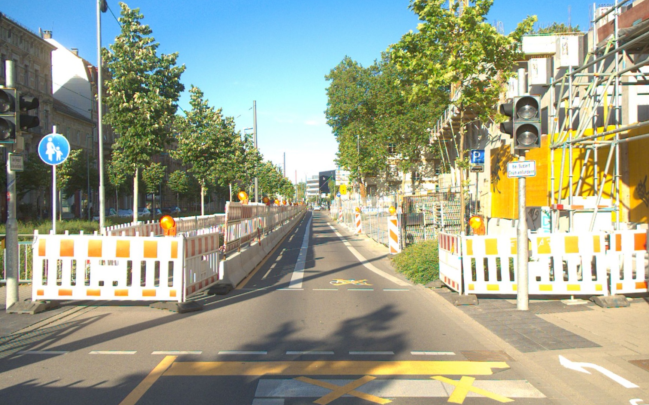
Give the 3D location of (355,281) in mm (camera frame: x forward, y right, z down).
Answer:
(12853, 668, 1605)

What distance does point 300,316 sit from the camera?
28.6 ft

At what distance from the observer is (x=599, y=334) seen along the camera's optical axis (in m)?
7.07

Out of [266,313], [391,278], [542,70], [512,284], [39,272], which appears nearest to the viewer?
[266,313]

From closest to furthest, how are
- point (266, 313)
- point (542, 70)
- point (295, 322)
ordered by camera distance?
point (295, 322) < point (266, 313) < point (542, 70)

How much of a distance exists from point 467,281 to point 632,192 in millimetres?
4301

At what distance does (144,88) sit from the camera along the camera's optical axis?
1602 centimetres

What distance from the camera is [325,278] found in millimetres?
13427

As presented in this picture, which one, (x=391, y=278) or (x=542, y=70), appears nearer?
(x=391, y=278)

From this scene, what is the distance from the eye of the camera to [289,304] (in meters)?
9.79

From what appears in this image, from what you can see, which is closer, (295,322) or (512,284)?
(295,322)

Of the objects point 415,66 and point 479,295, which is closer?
point 479,295

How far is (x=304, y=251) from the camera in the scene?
70.3 feet

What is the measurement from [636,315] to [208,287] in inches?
259

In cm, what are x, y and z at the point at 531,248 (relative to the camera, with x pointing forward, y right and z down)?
(944, 325, 70)

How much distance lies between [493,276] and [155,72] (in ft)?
32.6

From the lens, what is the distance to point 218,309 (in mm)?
9100

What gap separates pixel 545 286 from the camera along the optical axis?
937 cm

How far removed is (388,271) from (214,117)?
44.4 feet

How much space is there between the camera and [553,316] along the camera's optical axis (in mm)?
8327

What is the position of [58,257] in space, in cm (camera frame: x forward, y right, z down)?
(899, -393, 78)

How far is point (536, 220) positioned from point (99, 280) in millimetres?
8774

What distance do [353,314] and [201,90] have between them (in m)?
19.4
